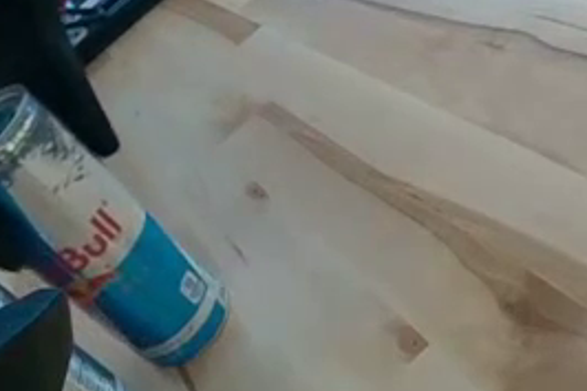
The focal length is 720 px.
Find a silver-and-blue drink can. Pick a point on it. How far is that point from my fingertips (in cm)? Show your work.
Where the fingertips would meet: at (351, 332), depth ≈ 10.9 cm
Silver-and-blue drink can: at (107, 255), depth ≈ 28.8 cm
Forward = object depth - fingertip depth = 28.8 - 10.9 = 17.9 cm
Right of the fingertips ≈ -8.0 cm
Down from the fingertips ≈ 0.0 cm
Total distance = sqrt(forward^2 + right^2 + down^2) = sqrt(17.9^2 + (-8.0)^2 + 0.0^2) = 19.6 cm
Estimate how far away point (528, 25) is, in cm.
36.4
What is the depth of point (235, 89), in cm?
49.5
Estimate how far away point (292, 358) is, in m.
0.298
